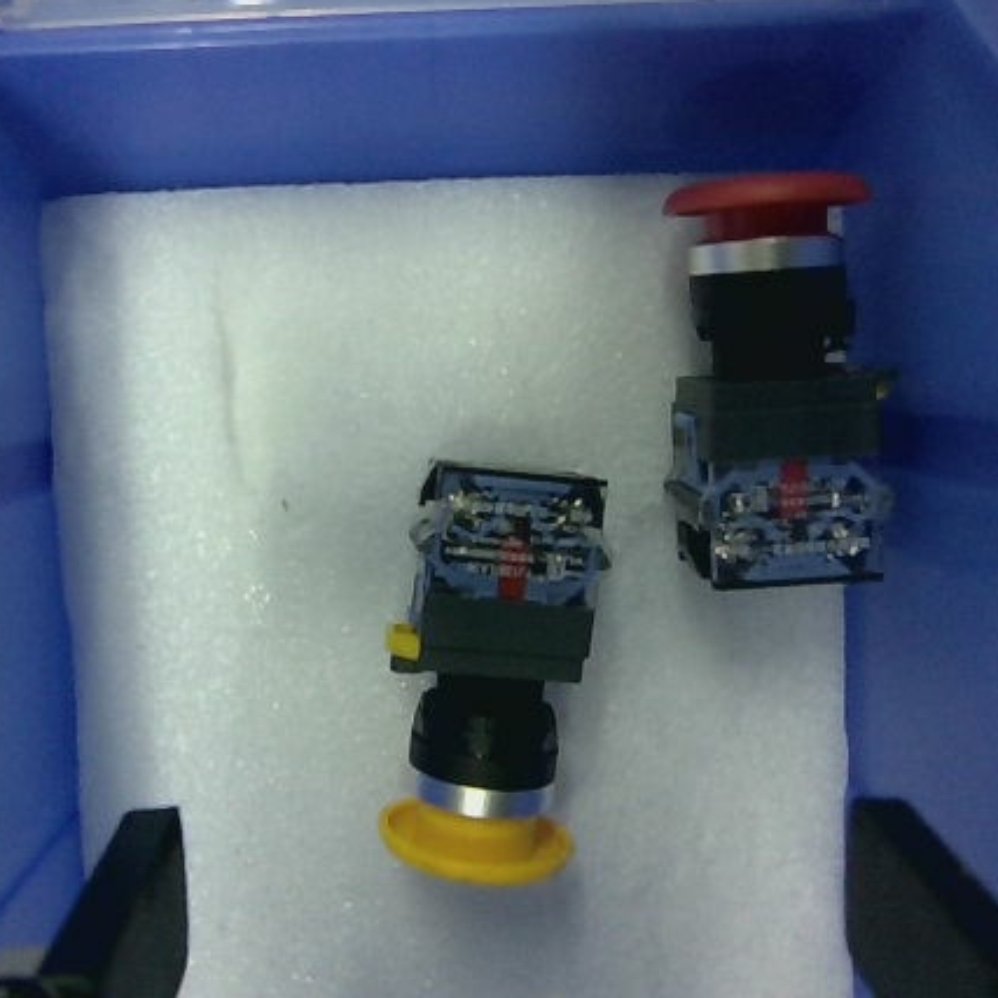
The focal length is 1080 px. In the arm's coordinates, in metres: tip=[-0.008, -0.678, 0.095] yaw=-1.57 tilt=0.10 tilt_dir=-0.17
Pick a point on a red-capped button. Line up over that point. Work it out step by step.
Red-capped button: pixel (767, 204)
Going straight down, the gripper lands at: (485, 733)
Offset right in the picture ≈ 0.056 m
Offset up in the picture ≈ 0.101 m
Picture right, in the arm's axes = (cos(yaw), sin(yaw)) = (cos(-1.57), sin(-1.57)) = (0.001, -1.000)
Picture up, in the arm's axes = (-sin(yaw), cos(yaw)) = (1.000, 0.001)
Move = offset right × picture right + offset up × picture up = 0.056 × (0.001, -1.000) + 0.101 × (1.000, 0.001) = (0.101, -0.056) m
Target = tip + move = (-0.008, -0.678) + (0.101, -0.056) = (0.093, -0.734) m
Distance to move = √(0.101² + (-0.056)²) = 0.115 m
Lined up to begin with (within 0.02 m)? 0.115 ≥ 0.02, so no
